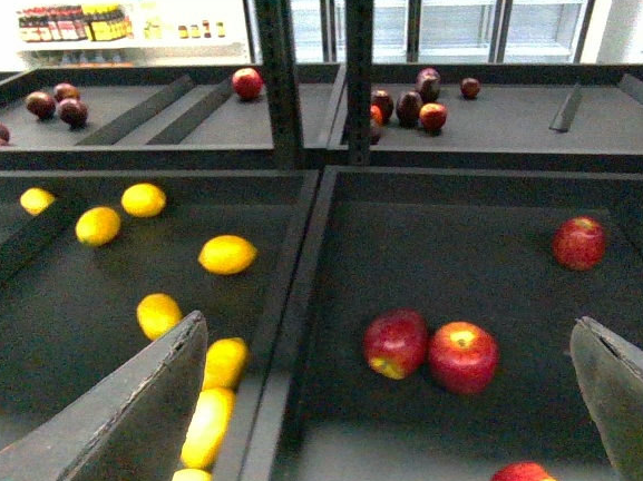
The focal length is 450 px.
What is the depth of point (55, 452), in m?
0.061
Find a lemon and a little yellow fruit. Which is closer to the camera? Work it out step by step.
Lemon: at (226, 254), depth: about 72.5 cm
Little yellow fruit: at (157, 310), depth: about 62.3 cm
Comparison: 62.3 < 72.5
Closer: little yellow fruit
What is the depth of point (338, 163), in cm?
94.7
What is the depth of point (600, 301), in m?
0.683
